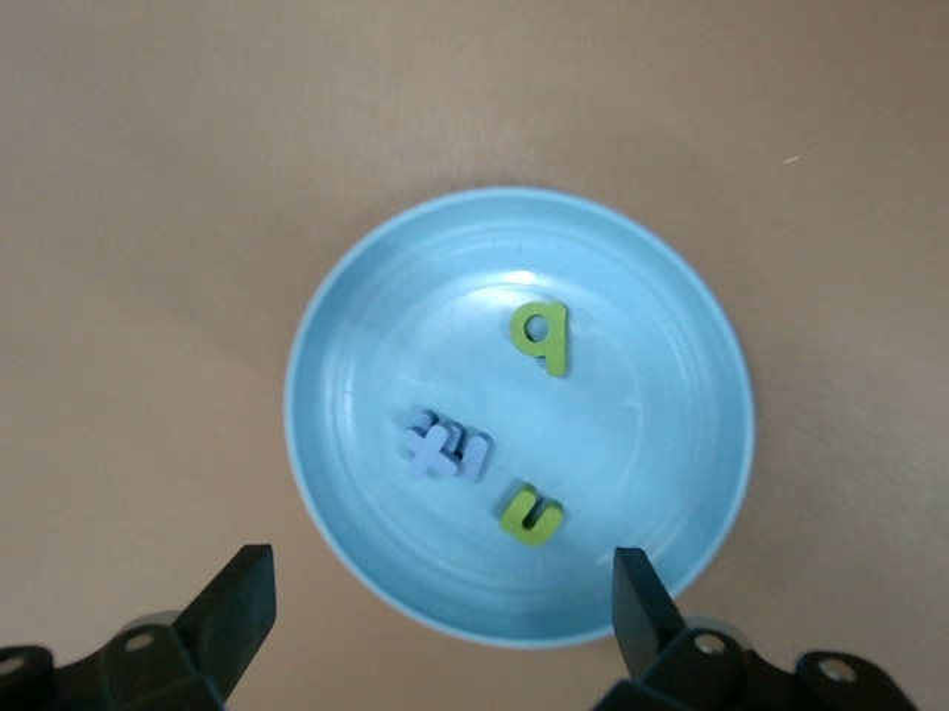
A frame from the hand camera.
In which direction and by how much should the end effector translate sideways to align with the blue plate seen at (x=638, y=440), in millimeters? Use signs: + is right.
Answer:
81
I want to point straight at the blue plate. In my camera view, up or down?
Answer:
up
